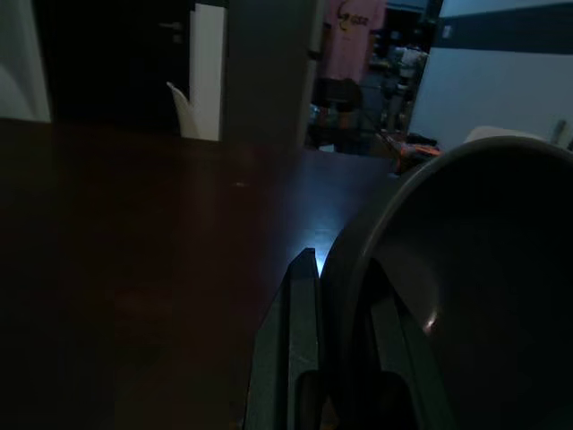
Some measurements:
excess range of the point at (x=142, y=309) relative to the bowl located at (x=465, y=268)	134 mm
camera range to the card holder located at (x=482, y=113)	not in this picture
